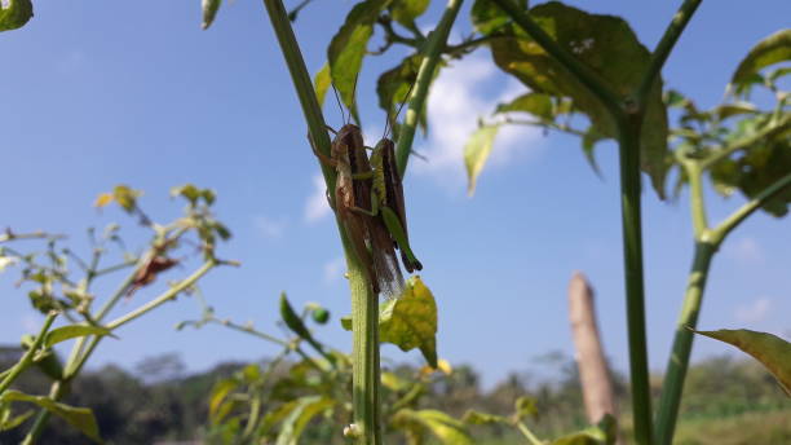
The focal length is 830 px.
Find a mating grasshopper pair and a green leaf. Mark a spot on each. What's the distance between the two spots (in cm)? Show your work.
Mating grasshopper pair: pixel (371, 207), depth ≈ 16.8 cm
Green leaf: pixel (409, 321), depth ≈ 19.5 cm
Gap in the image plane ≈ 2.7 cm
Depth gap = 19.5 − 16.8 = 2.7 cm
Distance = √(gap in the image plane² + depth gap²) = √(2.7² + 2.7²) = 3.8 cm
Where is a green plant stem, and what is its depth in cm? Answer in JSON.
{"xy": [163, 296], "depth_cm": 28.1}
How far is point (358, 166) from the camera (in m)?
0.171
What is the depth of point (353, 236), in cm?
16.2
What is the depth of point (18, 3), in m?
0.173
